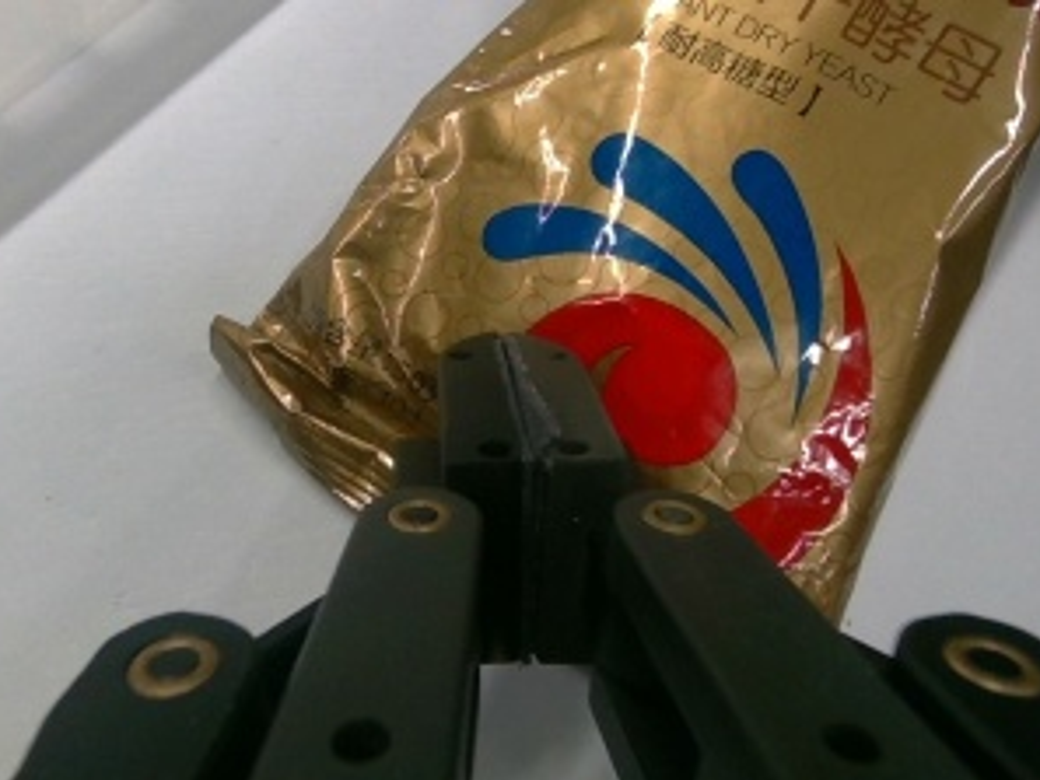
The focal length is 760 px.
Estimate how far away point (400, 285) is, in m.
0.103
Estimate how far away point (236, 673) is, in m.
0.058
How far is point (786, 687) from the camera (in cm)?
5.3
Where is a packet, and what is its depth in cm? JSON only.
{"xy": [691, 183], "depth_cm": 9.9}
